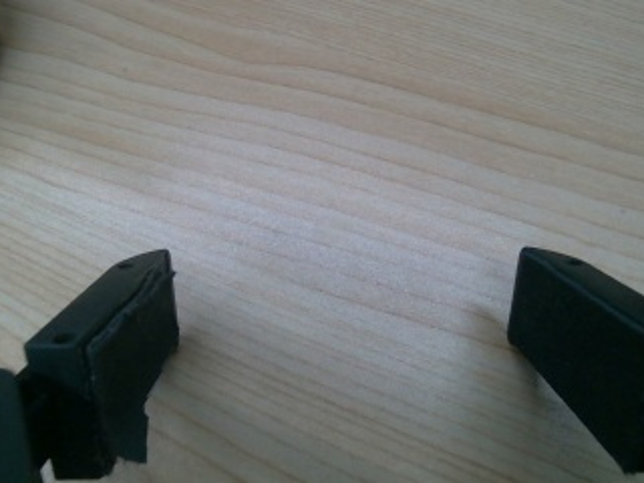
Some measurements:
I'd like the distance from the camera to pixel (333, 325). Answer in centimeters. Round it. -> 11cm
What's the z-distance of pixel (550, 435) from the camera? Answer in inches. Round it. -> 4in
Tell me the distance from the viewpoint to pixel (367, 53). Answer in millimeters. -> 153mm
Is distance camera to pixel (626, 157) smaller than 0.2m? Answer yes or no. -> yes
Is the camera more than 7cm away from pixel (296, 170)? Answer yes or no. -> yes
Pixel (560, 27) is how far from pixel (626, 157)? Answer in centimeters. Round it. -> 6cm
